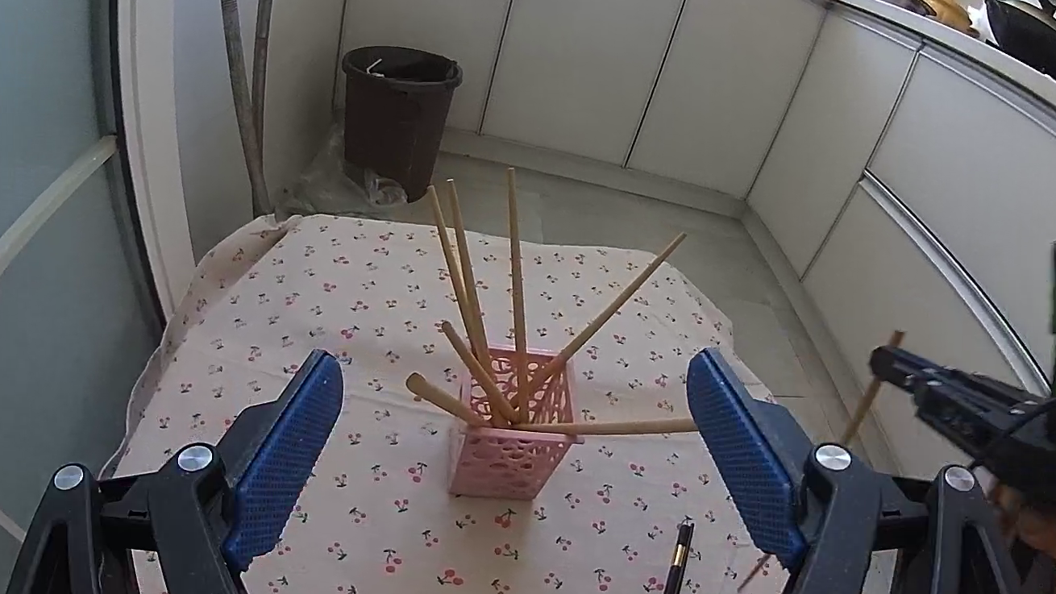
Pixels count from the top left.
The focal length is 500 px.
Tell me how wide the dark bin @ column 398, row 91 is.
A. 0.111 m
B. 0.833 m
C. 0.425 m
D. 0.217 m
D. 0.217 m
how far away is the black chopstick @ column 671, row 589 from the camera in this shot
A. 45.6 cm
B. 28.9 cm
B. 28.9 cm
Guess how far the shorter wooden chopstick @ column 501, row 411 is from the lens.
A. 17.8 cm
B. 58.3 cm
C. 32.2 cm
C. 32.2 cm
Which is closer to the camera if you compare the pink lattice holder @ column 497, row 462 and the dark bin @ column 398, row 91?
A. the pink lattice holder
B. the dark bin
A. the pink lattice holder
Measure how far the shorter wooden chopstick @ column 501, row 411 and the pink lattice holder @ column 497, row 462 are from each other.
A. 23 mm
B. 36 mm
B. 36 mm
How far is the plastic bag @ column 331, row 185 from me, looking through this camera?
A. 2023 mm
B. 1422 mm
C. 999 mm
C. 999 mm
